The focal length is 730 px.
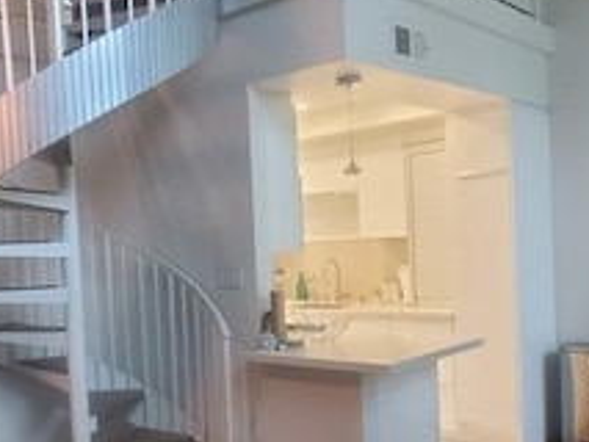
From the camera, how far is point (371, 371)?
3186mm

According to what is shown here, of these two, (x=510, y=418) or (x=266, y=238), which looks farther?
(x=510, y=418)

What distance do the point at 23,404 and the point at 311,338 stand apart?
5.62ft

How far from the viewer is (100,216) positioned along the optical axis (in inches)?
167

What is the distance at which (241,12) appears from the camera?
364cm

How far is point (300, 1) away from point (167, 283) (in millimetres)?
1520

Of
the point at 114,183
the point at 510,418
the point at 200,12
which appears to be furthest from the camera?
the point at 510,418

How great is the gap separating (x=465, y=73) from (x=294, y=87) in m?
1.02

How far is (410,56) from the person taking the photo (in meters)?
3.76

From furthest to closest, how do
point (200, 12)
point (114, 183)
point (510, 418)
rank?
point (510, 418) → point (114, 183) → point (200, 12)

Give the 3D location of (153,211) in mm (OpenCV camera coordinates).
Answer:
(-808, -54, 3994)

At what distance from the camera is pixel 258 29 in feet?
11.8

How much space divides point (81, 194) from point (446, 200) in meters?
2.59

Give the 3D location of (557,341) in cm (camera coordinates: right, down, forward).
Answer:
(166, 82, 529)

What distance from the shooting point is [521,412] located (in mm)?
4912

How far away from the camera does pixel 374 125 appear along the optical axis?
573 centimetres

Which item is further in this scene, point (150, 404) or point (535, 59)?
point (535, 59)

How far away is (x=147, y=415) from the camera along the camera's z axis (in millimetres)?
3950

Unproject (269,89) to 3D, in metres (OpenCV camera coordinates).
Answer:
(-0.16, -0.65, 3.73)

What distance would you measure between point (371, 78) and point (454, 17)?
2.37 feet

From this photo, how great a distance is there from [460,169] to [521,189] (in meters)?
0.38

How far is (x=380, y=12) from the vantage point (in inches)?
139

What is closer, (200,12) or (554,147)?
(200,12)
